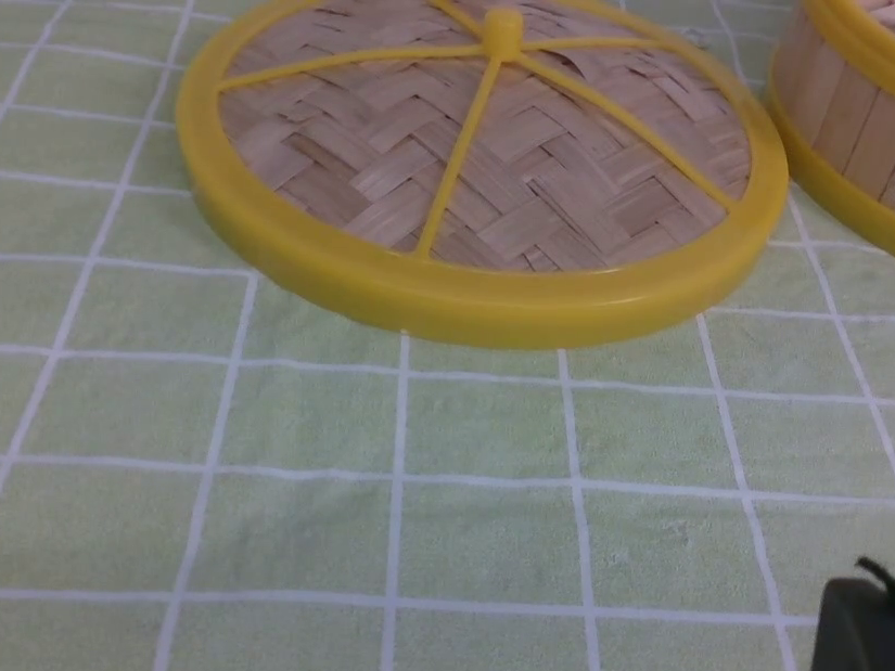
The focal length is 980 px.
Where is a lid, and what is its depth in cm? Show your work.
Position in the image: (518, 142)
Edges: (193, 172), (784, 172)
Size in the image = 784 - 193 = 591 px
Actual size ≈ 20.8 cm
Distance from the camera = focal length * actual size / size in the image = 980 * 20.8 / 591 = 34.5 cm
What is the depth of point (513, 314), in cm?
28.9
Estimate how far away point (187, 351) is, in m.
0.278
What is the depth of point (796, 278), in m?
0.344
